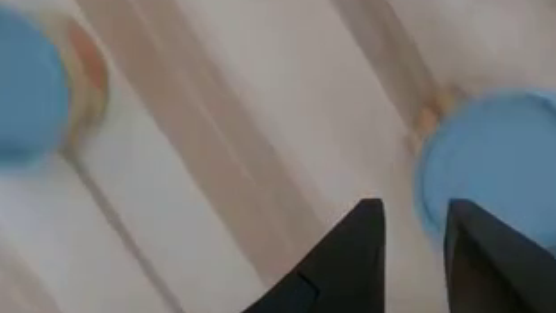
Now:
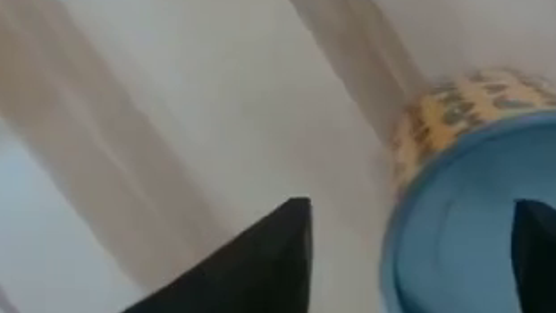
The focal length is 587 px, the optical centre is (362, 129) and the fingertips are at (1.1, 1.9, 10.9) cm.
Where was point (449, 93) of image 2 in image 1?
[453, 92]
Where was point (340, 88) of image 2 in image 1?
[380, 90]
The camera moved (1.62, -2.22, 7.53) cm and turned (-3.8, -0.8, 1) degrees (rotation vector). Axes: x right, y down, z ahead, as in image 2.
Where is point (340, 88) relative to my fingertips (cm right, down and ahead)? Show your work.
Same point in image 1: (380, 90)
Lens distortion: small
Corrected for the turn = (380, 90) rotated by (3.8, 0.8, -1) degrees = (387, 50)
Parallax in x = 387 - 340 = 47 px
Pixels from centre = 387 - 362 = 25 px
Depth = (focal length * move right - pixels from centre * move ahead) / parallax = (587 * 1.62 - 25 * 7.53) / 47 = (950.94 - 188.25) / 47 = 762.69 / 47 = 16.2 cm
Right of the camera = (x - centre x) * depth / focal length = (340 - 362) * 16.2 / 587 = -0.6 cm
Down from the camera = (y - centre y) * depth / focal length = (88 - 129) * 16.2 / 587 = -1.1 cm
Offset = (right, down, depth) - fingertips = (-0.6, -1.1, 16.2) - (1.1, 1.9, 10.9) = (-1.7, -3.0, 5.3) cm
Is that point where the fingertips would close? no
